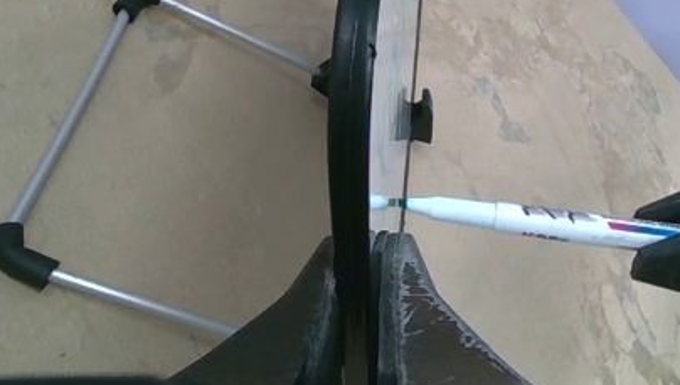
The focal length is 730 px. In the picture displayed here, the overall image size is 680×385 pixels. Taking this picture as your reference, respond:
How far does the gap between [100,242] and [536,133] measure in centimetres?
32.5

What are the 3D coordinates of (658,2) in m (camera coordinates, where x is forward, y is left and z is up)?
(0.753, -0.352, 0.209)

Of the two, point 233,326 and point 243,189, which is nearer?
point 233,326

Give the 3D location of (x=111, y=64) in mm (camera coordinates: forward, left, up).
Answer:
(316, 97, 55)

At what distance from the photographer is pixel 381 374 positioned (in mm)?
83

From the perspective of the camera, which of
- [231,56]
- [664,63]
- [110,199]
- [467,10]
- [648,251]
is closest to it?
[648,251]

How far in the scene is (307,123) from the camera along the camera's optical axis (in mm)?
370

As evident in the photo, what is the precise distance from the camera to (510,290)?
0.400m

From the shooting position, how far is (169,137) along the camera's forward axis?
31.6 cm

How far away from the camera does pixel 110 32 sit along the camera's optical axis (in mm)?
323

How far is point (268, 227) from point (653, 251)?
0.540 feet

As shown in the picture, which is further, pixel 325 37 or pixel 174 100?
pixel 325 37

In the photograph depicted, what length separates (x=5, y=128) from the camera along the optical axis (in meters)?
0.274

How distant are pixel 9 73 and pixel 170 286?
0.337ft

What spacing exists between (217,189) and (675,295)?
1.161 ft

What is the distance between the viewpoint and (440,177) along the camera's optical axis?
41.0 centimetres

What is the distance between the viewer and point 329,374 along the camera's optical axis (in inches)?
3.19

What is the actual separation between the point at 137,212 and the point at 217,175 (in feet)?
0.140

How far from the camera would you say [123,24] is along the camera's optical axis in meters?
0.329

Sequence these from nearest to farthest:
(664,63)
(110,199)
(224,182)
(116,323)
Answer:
(116,323) < (110,199) < (224,182) < (664,63)

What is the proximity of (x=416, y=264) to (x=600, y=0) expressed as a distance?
0.679 meters

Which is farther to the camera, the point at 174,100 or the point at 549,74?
the point at 549,74

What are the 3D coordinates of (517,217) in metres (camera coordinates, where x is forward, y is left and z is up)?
(0.230, -0.057, -0.008)
